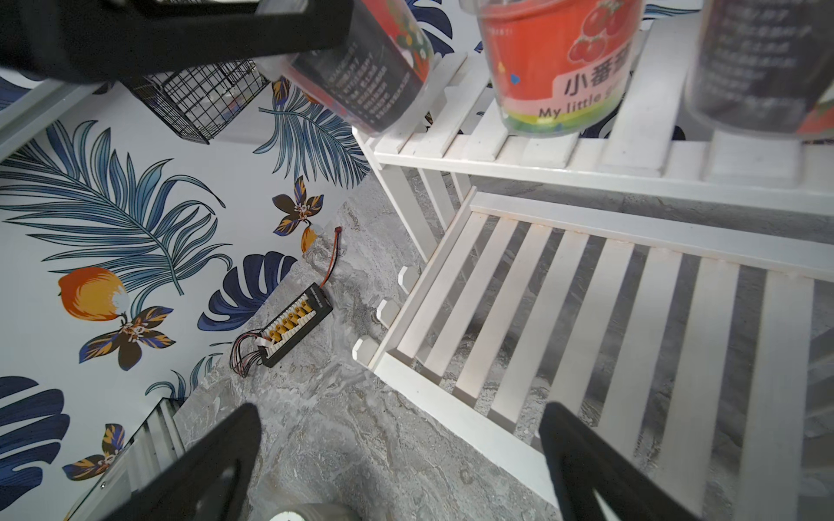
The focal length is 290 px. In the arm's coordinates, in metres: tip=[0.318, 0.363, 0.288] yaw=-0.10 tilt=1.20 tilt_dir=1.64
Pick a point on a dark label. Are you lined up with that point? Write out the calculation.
Dark label: at (360, 77)
Spot straight below the gripper: (509, 488)
Offset right in the image ≈ 0.001 m
Offset up in the image ≈ 0.117 m
Image right, in the arm's axes = (cos(yaw), sin(yaw)) = (cos(-0.10), sin(-0.10)) = (0.995, -0.100)
Image up, in the arm's axes = (-sin(yaw), cos(yaw)) = (0.100, 0.995)
Move = offset right · image right + offset up · image up = 0.001 · (0.995, -0.100) + 0.117 · (0.100, 0.995) = (0.013, 0.116) m
Target = tip + move = (0.318, 0.363) + (0.013, 0.116) = (0.331, 0.479) m
Distance to move = √(0.013² + 0.116²) = 0.117 m
Lined up (within 0.02 m)? 0.117 ≥ 0.02, so no
